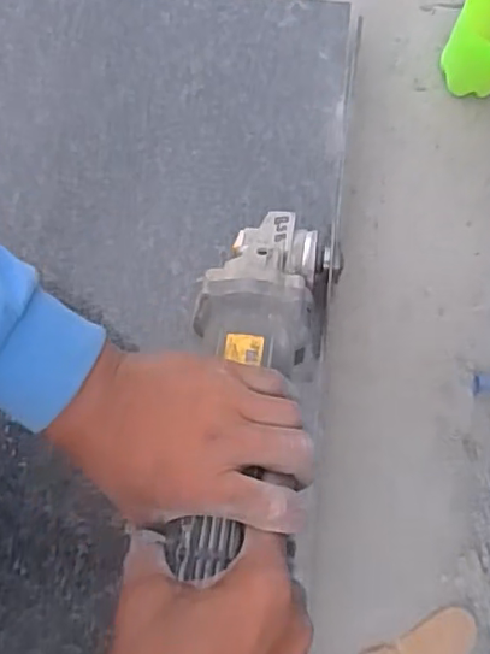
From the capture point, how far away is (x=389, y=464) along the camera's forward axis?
54.3 cm

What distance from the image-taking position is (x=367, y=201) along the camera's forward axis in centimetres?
57.1

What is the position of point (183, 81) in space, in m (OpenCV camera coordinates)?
(-0.050, -0.198, 0.549)

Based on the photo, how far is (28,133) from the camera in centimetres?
54.7

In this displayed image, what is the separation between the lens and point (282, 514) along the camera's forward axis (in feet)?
1.163

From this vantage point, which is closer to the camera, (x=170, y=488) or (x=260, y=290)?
(x=170, y=488)

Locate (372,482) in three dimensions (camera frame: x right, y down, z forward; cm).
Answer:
(9.6, 11.3, 54.5)

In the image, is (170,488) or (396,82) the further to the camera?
(396,82)

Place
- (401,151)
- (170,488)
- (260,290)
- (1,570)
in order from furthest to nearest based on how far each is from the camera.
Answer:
(401,151) → (1,570) → (260,290) → (170,488)

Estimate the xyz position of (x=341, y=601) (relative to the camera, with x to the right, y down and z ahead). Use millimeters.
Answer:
(70, 192, 535)

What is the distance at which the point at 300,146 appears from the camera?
1.752 feet

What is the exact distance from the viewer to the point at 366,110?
0.580 meters

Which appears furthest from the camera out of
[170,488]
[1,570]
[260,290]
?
[1,570]

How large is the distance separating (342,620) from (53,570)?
0.202m

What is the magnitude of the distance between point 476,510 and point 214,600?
260 millimetres

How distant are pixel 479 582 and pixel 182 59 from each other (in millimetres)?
451

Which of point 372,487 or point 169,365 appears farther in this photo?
point 372,487

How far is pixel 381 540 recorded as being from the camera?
0.540m

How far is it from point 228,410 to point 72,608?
0.205 m

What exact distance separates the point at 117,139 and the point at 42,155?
0.190ft

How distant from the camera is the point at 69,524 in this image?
0.502 m

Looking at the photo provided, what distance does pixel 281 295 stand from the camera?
0.429 m

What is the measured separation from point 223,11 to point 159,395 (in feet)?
1.124
